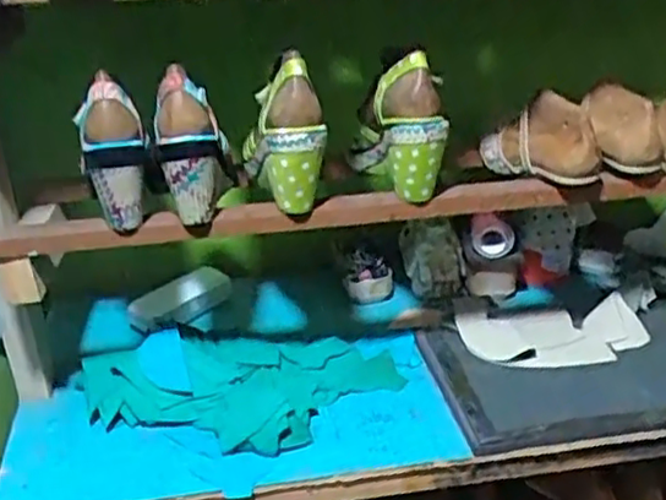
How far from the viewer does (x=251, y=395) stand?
35.14 inches

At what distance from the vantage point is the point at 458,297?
1118mm

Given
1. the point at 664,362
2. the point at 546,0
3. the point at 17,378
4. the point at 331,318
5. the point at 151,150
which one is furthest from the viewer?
the point at 331,318

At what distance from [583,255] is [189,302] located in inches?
22.87

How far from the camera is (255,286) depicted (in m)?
1.088

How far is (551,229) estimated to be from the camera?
1.127 m

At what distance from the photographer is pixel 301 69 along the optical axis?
0.817m

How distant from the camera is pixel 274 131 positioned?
0.773 m

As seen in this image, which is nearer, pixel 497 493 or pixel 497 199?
pixel 497 199

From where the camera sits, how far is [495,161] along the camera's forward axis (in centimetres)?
97.1

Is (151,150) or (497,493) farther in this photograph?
(497,493)

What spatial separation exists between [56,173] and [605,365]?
0.693 metres

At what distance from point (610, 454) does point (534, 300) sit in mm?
308

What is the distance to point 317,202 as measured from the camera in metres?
0.836

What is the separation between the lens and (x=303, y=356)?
0.977m

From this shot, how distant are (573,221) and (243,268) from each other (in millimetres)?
479

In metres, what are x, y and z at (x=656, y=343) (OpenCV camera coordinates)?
(0.421, 0.122, 1.027)

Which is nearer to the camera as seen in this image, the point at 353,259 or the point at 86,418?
the point at 86,418

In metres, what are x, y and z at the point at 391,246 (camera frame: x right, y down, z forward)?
(0.083, -0.004, 1.119)

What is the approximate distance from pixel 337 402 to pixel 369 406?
3.8cm

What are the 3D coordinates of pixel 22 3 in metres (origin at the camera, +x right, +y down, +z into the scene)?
(-0.244, -0.194, 0.607)

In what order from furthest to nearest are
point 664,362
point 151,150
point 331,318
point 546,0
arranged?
1. point 331,318
2. point 664,362
3. point 546,0
4. point 151,150

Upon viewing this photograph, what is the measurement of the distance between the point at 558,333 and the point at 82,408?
0.608 meters
